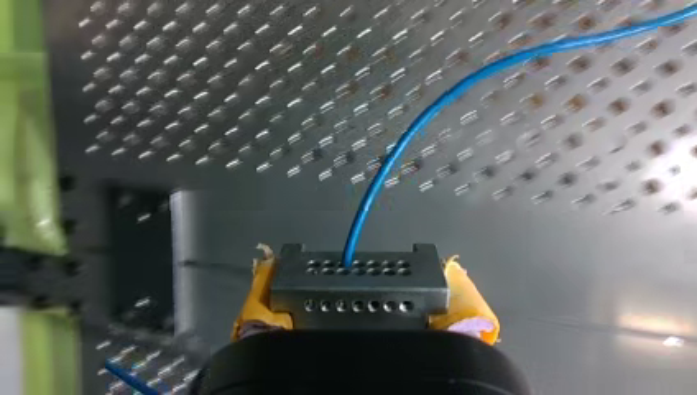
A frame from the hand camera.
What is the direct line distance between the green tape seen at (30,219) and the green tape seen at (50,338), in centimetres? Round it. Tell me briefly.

Close to 9 centimetres.

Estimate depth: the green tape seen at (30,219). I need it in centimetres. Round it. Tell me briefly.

I'd say 34 centimetres.

